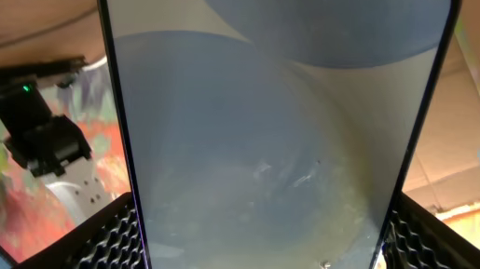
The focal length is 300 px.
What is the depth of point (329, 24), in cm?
6.3
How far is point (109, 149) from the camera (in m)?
1.140
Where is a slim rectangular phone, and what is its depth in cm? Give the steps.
Pixel: (277, 48)
Edge pixels: (117, 109), (426, 109)
Apparent span = 426 − 117 = 309 px
Real span ≈ 7.4 cm
Distance = focal length × real span ÷ apparent span = 300 × 7.4 ÷ 309 = 7.2 cm
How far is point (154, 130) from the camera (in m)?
0.076
